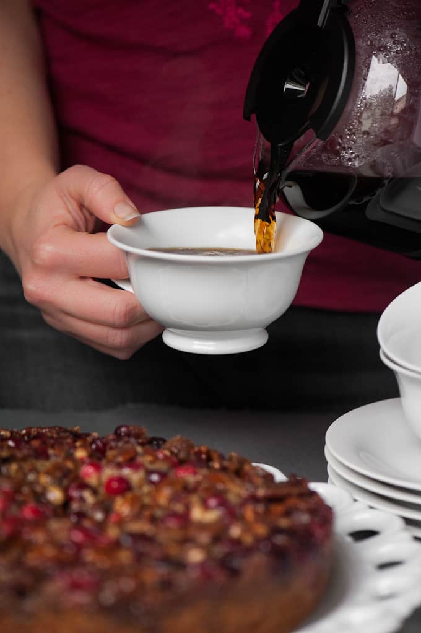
[INFO] camera depth of the white teacup at pixel (214,281): 21.4 inches
[INFO] estimated depth of the spot at pixel (44,453): 20.4 inches
[INFO] the spot at pixel (407,72) depth from viewpoint: 22.4 inches
[INFO] farther target (the spot at pixel (386,537), the spot at pixel (331,348)): The spot at pixel (331,348)
[INFO] line length the spot at pixel (44,453) to the spot at pixel (386,537): 5.9 inches
[INFO] real distance the white teacup at pixel (214,281) to the spot at pixel (331,348): 9.2 inches
